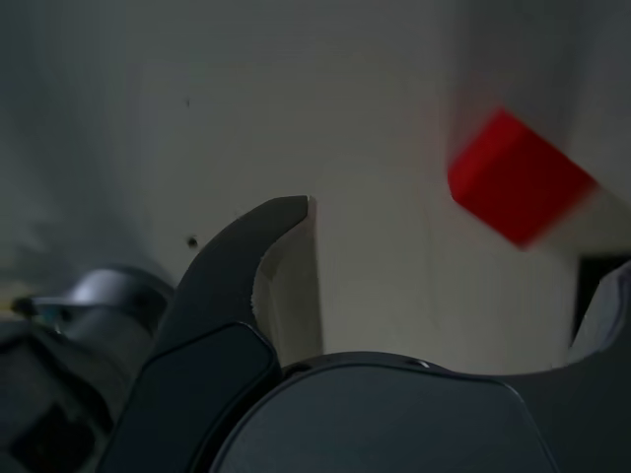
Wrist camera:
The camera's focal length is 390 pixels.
Which object lies further away from the lens, the surface at x=304, y=429 or the surface at x=235, y=197? Answer in a sentence.
=> Between the surface at x=304, y=429 and the surface at x=235, y=197, the object deeper in the scene is the surface at x=235, y=197.
At what distance from the camera does the surface at x=181, y=402 appear? Round it. Answer in a sentence.
=> Measured from the camera, the surface at x=181, y=402 is 0.06 meters away.
The surface at x=69, y=67 and the surface at x=107, y=380: distance? Round it. Answer in a sentence.
=> The straight-line distance between the surface at x=69, y=67 and the surface at x=107, y=380 is 0.19 meters.
How far does the camera sit from the surface at x=107, y=380? Round it. Answer in a sentence.
=> The camera depth at the surface at x=107, y=380 is 0.25 meters.
How much more distant from the viewpoint is the surface at x=115, y=384 than the surface at x=562, y=186? Round it. Answer in a sentence.
=> The front-to-back separation from the surface at x=562, y=186 back to the surface at x=115, y=384 is 0.06 meters.
Can you tell how far the surface at x=69, y=67 is from the camera? Round it. Answer in a sentence.
=> The camera depth at the surface at x=69, y=67 is 0.22 meters.
Please give distance of the surface at x=304, y=429 from the surface at x=235, y=197. Round it. Answer in a sentence.
=> As the crow flies, the surface at x=304, y=429 to the surface at x=235, y=197 is 0.20 meters.
